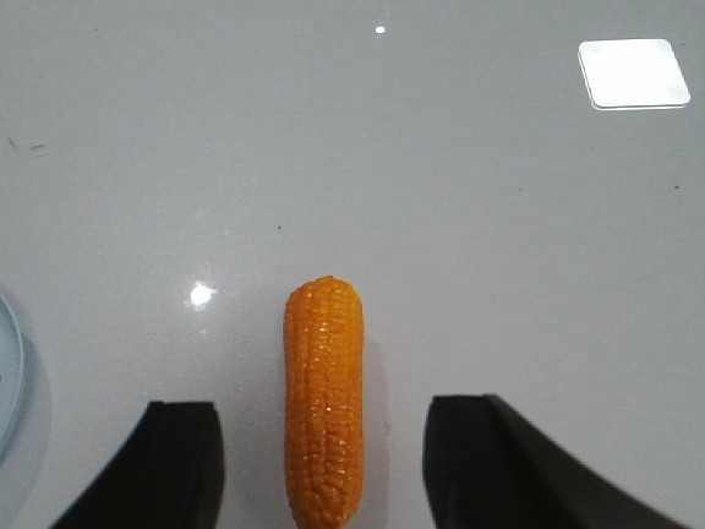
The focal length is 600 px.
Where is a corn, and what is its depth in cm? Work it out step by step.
Location: (322, 323)
Endpoints: (287, 412), (361, 412)
Size in the image = 361 - 287 = 74 px
Real size ≈ 3.7 cm
Depth = focal length · real size / size in the image = 600 · 3.7 / 74 = 30.0 cm
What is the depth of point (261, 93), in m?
0.468
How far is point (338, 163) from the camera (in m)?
0.428
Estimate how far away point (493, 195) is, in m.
0.405
